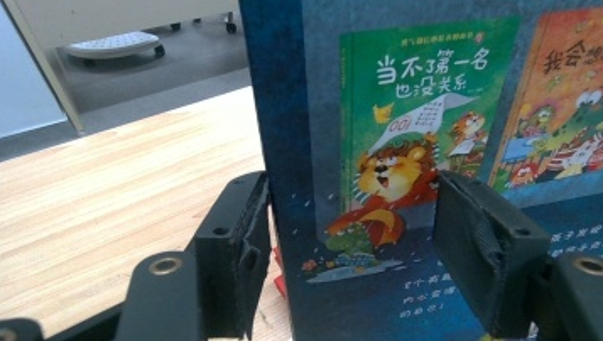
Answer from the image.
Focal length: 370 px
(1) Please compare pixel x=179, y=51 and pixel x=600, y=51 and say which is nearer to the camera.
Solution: pixel x=600, y=51
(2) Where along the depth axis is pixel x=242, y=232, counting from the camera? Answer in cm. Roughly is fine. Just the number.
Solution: 7
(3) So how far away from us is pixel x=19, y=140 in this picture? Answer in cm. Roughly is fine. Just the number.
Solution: 133
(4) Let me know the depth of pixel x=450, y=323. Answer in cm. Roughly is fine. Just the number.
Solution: 17
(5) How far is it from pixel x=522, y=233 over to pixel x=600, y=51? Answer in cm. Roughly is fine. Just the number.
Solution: 5
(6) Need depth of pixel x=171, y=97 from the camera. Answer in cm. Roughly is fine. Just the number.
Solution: 161
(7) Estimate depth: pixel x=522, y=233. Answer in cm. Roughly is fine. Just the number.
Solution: 7
